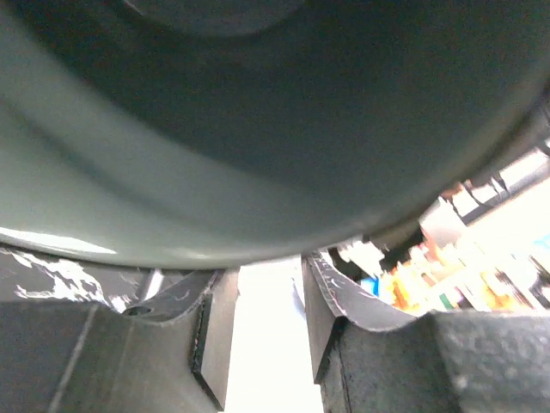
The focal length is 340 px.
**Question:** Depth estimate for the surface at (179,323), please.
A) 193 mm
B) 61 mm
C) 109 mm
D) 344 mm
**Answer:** B

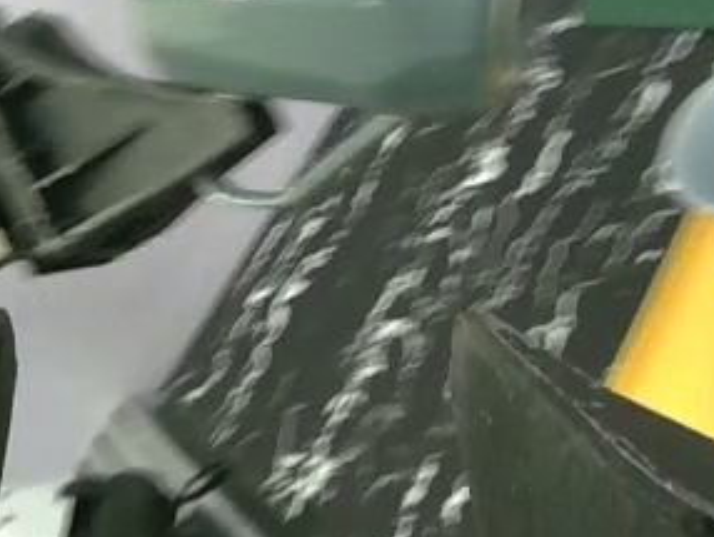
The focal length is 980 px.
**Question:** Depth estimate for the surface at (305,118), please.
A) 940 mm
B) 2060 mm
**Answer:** A

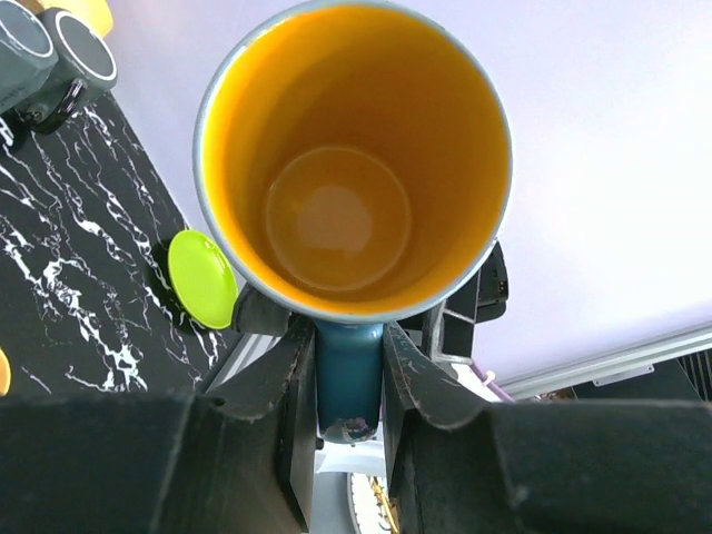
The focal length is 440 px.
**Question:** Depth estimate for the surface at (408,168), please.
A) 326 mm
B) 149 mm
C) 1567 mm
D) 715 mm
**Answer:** B

